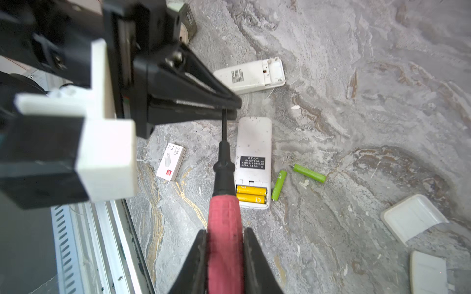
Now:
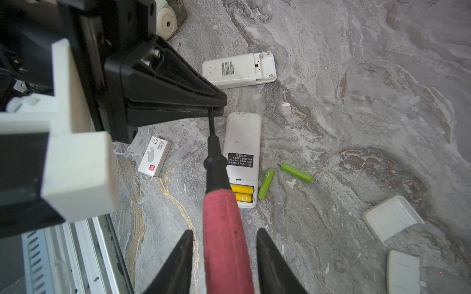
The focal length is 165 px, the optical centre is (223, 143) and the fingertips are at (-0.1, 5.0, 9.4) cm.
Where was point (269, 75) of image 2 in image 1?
[278, 79]
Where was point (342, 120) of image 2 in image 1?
[353, 120]
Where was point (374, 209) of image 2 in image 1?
[393, 208]
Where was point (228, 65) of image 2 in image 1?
[238, 72]
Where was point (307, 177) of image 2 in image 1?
[320, 178]
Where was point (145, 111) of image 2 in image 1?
[164, 110]
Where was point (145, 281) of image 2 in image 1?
[165, 280]
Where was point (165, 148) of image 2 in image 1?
[180, 153]
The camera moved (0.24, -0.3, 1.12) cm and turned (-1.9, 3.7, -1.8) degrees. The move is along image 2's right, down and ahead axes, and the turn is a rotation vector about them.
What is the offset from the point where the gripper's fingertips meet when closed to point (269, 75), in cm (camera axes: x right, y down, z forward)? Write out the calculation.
Match in image 1: (278, 79)
Lens distortion: small
Corrected for the turn = (278, 79) rotated by (1.9, -3.7, 1.8) degrees = (269, 76)
Disparity in y = 76 - 75 = 1 px, too small to triangulate
Estimated depth: about 28.2 cm
Right of the camera: about 7.9 cm
Down from the camera: about -11.1 cm
Offset = (right, down, depth) - fingertips = (7.9, -11.1, 28.2) - (-0.1, 5.0, 9.4) = (8.0, -16.1, 18.8) cm
Between the fingers? no
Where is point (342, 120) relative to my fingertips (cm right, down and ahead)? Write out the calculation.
Match in image 1: (353, 120)
Lens distortion: small
Corrected for the turn = (353, 120) rotated by (1.9, -3.7, 1.8) degrees = (338, 119)
Disparity in x = 338 - 342 = -4 px, too small to triangulate
Estimated depth: about 25.2 cm
Right of the camera = (x - centre x) * depth / focal length = (342 - 223) * 25.2 / 165 = 18.2 cm
Down from the camera = (y - centre y) * depth / focal length = (120 - 143) * 25.2 / 165 = -3.5 cm
Offset = (right, down, depth) - fingertips = (18.2, -3.5, 25.2) - (-0.1, 5.0, 9.4) = (18.3, -8.5, 15.8) cm
Between the fingers? no
